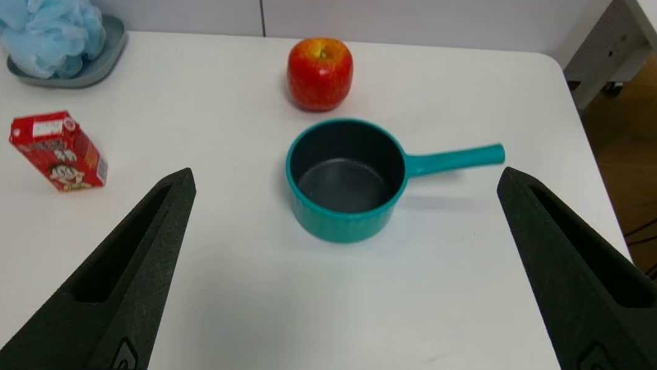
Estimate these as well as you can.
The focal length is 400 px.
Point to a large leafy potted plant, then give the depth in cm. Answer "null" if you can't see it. null
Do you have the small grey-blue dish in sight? yes
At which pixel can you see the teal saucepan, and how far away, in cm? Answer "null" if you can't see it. <347, 180>, 43.7 cm
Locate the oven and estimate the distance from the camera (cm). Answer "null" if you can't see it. null
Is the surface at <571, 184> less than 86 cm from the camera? yes
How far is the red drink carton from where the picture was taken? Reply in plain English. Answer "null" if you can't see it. The red drink carton sits about 36.4 cm away.
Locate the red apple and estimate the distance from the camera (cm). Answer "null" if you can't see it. <320, 73>, 44.5 cm
